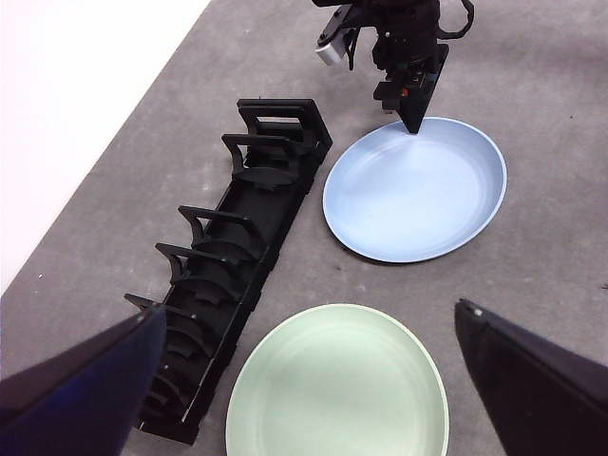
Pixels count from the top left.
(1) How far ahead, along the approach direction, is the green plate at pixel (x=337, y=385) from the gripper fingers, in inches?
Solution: Roughly 8.4 in.
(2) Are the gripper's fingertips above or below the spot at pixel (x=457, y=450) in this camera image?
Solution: Above.
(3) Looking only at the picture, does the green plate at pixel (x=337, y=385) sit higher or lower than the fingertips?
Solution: Lower.
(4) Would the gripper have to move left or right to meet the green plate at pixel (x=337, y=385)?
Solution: Right.
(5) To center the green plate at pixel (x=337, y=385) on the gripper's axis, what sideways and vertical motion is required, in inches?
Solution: Right: 1.0 in, then down: 8.2 in.
